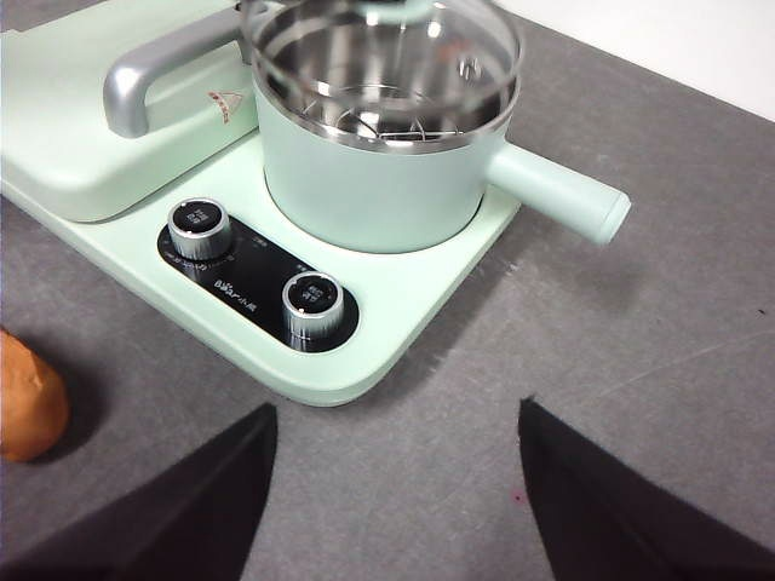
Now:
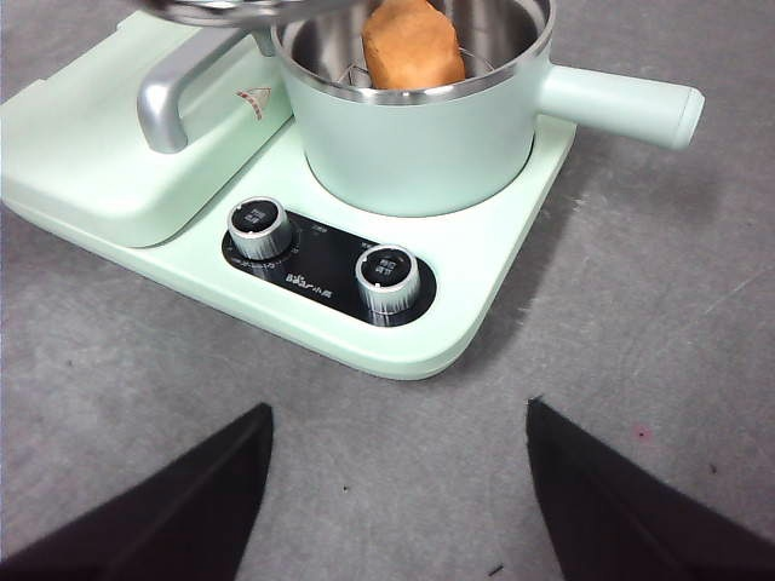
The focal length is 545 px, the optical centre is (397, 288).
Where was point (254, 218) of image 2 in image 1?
[196, 218]
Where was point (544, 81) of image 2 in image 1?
[495, 156]
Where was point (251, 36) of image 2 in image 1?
[235, 43]
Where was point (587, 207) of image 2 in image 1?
[519, 274]
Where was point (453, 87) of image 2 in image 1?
[412, 144]
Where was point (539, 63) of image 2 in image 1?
[494, 139]
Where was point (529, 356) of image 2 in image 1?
[434, 404]
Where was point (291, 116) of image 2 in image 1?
[256, 128]
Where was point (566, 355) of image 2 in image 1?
[467, 409]
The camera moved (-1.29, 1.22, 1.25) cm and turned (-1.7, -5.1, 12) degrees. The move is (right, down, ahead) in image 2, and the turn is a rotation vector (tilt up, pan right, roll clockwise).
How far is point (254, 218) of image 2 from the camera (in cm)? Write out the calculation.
Match in image 1: (196, 218)
Lens distortion: small
Corrected for the turn = (196, 218) rotated by (1.7, 5.1, -12) degrees = (237, 241)
Parallax in y = 241 − 218 = 23 px
Pixels from centre = 241 − 288 = -47 px
Depth = (focal length × move down − pixels from centre × move ahead) / parallax = (545 × 1.22 − (-47) × 1.25) / 23 = (664.9 − (-58.75)) / 23 = 723.65 / 23 = 31.5 cm
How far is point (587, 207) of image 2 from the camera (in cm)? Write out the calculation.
Match in image 1: (519, 274)
Lens distortion: small
Corrected for the turn = (519, 274) rotated by (1.7, 5.1, -12) degrees = (564, 226)
Parallax in x = 564 − 587 = -23 px
Pixels from centre = 564 − 397 = 167 px
Depth = (focal length × move right − pixels from centre × move ahead) / parallax = (545 × (-1.29) − 167 × 1.25) / (-23) = (-703.05 − 208.75) / (-23) = -911.8 / (-23) = 39.6 cm
